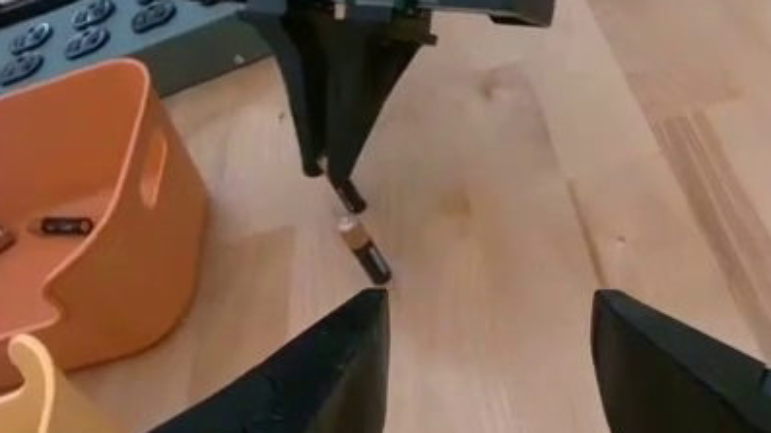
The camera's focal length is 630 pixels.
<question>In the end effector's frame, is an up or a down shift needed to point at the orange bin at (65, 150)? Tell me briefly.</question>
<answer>The gripper should go down.</answer>
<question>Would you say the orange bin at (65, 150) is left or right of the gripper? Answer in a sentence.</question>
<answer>With respect to the fingers, the orange bin at (65, 150) is located on the left.</answer>
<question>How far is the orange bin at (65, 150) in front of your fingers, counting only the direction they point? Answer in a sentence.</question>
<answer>The gripper's remaining advance to be level with the orange bin at (65, 150) is 9.7 inches.</answer>
